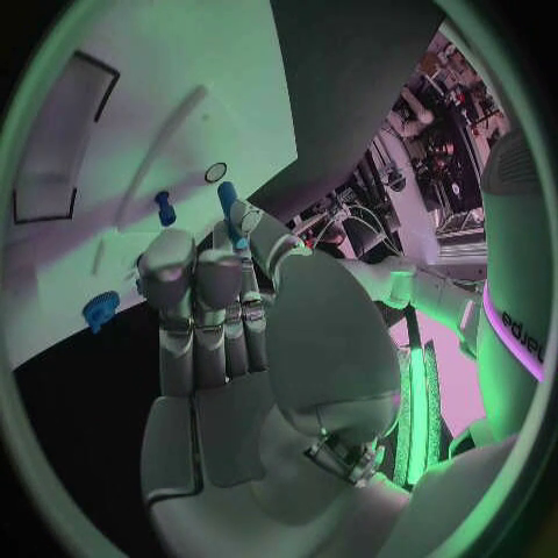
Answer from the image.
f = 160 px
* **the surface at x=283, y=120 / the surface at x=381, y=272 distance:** 395 mm
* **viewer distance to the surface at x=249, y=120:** 99 mm
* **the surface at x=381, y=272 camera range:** 370 mm
